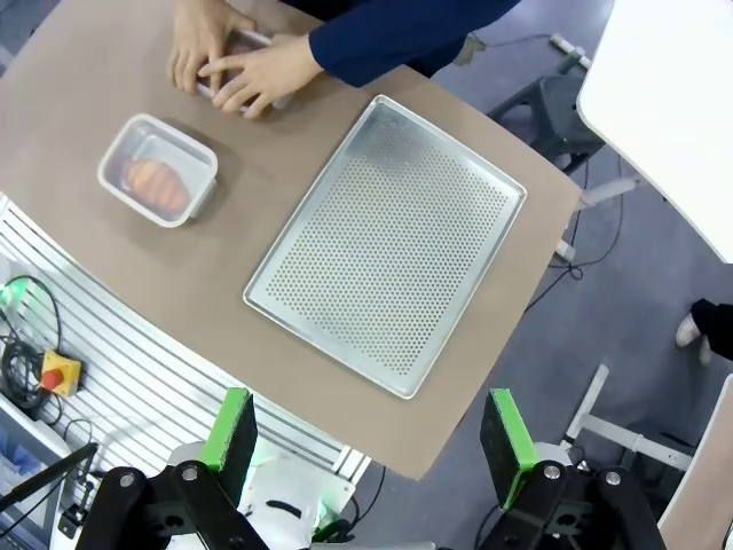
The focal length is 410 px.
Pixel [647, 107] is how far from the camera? ~28.7 inches
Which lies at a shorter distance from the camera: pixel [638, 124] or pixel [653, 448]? Pixel [638, 124]
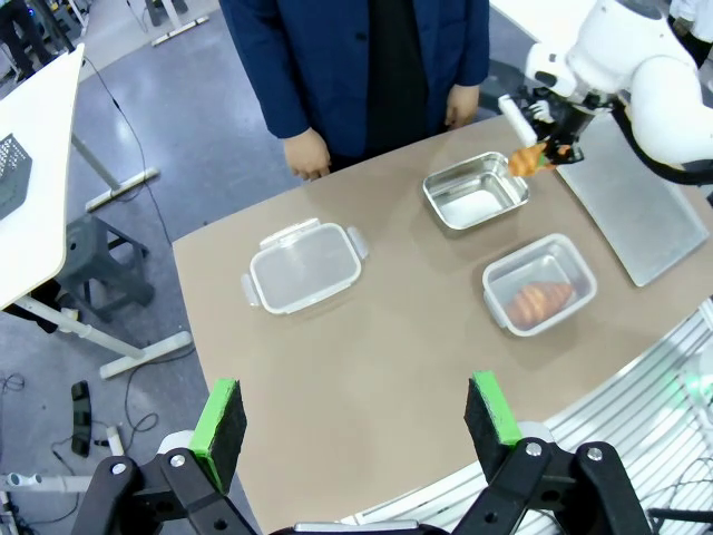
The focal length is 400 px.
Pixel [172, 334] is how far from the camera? ~63.8 inches
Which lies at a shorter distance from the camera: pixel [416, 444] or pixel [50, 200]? Pixel [416, 444]
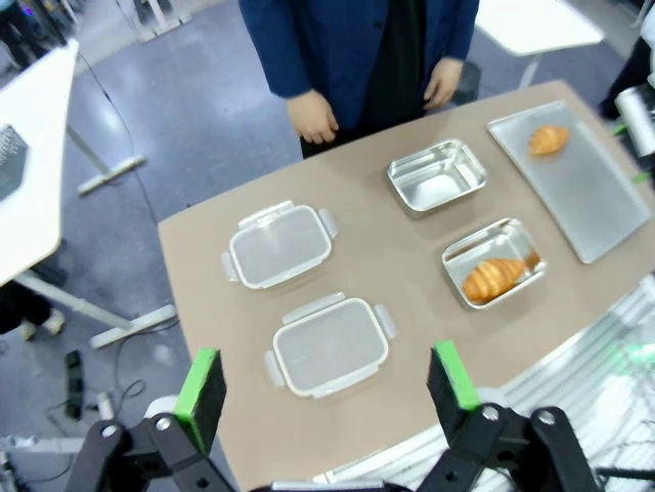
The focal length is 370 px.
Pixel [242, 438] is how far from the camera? ~23.1 inches
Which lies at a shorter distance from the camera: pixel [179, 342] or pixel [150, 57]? Pixel [179, 342]
